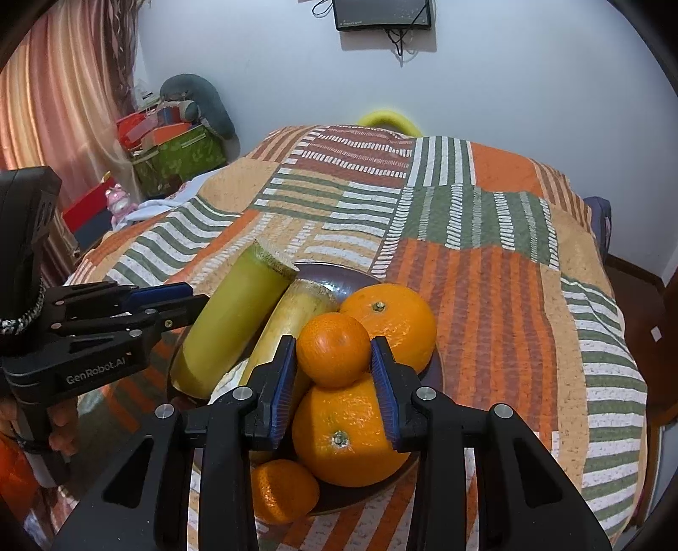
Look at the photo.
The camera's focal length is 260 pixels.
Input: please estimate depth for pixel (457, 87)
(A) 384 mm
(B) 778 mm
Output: B
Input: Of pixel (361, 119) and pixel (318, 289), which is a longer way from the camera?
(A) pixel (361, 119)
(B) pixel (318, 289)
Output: A
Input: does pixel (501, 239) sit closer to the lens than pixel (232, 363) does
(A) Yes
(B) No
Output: B
